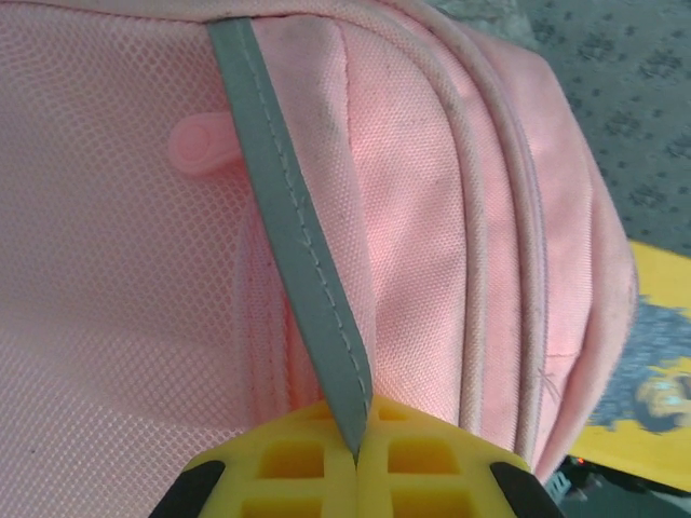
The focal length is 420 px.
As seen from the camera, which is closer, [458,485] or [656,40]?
[458,485]

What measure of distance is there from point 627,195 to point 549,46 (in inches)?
10.11

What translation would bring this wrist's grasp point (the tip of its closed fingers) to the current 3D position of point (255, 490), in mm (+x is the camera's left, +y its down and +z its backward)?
(14, -2, 34)

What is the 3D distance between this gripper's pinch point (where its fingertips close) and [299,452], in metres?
0.02

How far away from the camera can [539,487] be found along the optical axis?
0.06 metres

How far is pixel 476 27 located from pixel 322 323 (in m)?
0.57

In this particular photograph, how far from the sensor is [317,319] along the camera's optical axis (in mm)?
76

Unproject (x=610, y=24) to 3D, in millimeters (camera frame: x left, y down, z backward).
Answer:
(-358, -315, -562)

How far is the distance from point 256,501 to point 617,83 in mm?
719

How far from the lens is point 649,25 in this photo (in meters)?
0.53

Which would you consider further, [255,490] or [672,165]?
[672,165]

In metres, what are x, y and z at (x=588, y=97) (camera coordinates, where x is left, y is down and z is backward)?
(-0.364, -0.239, -0.622)

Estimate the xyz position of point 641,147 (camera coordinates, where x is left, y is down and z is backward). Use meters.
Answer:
(-0.430, -0.161, -0.604)

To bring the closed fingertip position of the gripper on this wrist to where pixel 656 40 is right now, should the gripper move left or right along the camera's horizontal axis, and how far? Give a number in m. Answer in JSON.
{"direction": "right", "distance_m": 0.398}

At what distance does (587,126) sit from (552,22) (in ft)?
0.53

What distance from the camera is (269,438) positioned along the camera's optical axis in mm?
71

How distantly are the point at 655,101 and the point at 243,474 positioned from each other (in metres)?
0.71

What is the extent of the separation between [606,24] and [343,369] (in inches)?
27.23

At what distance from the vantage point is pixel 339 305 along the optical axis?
77mm

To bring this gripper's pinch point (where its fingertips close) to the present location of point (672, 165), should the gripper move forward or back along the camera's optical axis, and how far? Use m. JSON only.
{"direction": "forward", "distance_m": 0.493}

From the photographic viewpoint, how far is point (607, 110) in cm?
61.2

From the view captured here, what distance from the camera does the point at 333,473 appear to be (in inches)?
2.40

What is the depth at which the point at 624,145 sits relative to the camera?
2.029 feet

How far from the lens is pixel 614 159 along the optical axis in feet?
2.09
